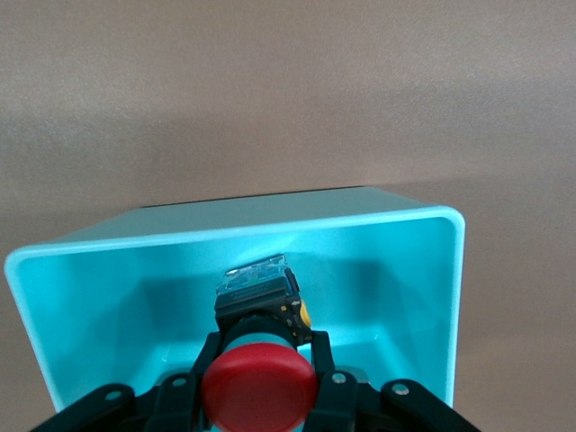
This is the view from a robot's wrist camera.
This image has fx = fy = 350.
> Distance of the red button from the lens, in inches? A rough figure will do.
Around 4 in.
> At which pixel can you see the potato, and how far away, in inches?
I'd need a view that shows the potato, and this one doesn't.
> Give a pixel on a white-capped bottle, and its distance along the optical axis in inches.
I don't see any white-capped bottle in this image.
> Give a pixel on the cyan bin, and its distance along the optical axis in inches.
(424, 269), 5 in
